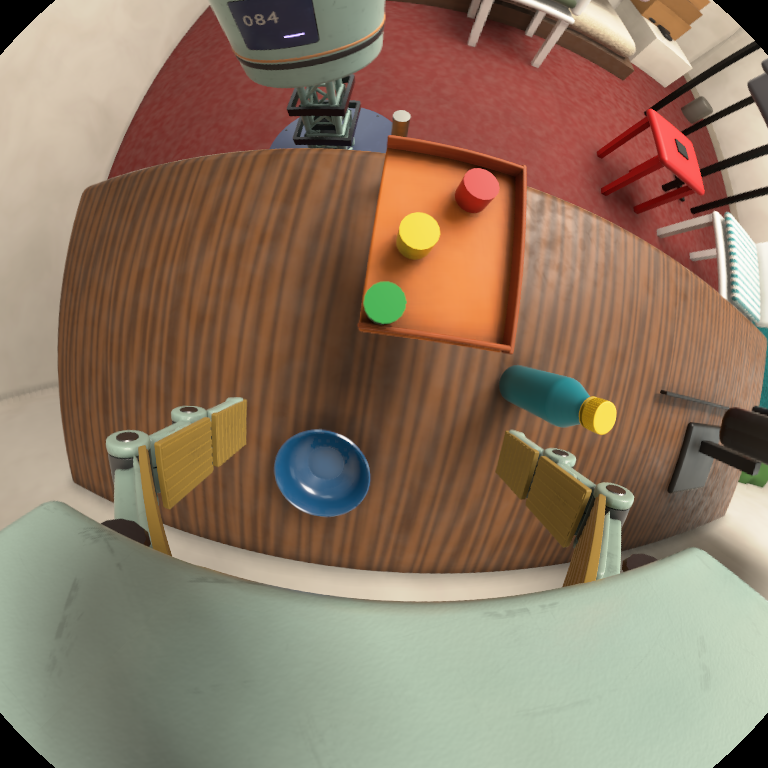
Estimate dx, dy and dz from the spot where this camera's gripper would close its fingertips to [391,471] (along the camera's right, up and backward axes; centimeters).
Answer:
(1.7, -9.3, -24.2)

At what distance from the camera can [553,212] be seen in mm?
382

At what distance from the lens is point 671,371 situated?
17.06 inches

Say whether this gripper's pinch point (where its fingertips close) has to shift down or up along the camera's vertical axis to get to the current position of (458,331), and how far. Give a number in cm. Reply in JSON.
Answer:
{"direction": "up", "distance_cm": 8.5}

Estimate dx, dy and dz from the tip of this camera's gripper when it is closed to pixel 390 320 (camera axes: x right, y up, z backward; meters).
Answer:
(0.011, 0.087, -0.041)

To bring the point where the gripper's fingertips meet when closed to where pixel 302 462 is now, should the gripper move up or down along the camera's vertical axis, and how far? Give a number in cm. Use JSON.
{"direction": "down", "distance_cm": 7.7}

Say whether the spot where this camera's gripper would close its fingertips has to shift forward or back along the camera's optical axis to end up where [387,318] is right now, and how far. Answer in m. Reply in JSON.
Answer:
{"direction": "forward", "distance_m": 0.041}

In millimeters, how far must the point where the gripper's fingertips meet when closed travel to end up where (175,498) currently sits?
126

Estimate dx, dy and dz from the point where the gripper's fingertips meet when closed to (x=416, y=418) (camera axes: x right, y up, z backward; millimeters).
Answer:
(52, -12, -230)

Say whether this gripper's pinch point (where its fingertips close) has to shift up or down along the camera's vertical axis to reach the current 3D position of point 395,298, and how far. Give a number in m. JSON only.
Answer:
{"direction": "up", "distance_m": 0.105}

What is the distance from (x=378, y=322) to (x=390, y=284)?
0.106 ft

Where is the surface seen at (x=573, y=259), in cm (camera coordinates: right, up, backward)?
(30.4, 20.0, -39.5)

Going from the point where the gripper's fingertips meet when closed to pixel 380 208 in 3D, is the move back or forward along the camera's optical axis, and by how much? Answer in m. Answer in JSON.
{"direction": "forward", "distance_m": 0.057}

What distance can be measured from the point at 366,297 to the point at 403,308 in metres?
0.031

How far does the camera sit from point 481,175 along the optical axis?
0.219m

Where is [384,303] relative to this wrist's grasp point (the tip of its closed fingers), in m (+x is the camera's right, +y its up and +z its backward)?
(0.006, 0.100, -0.039)

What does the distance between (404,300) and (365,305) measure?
0.031m

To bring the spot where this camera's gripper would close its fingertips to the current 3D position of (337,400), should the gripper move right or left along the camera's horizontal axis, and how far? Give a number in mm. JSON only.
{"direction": "left", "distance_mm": 59}

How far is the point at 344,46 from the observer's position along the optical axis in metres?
0.273

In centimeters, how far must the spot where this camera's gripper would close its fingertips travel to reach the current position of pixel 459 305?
15.3
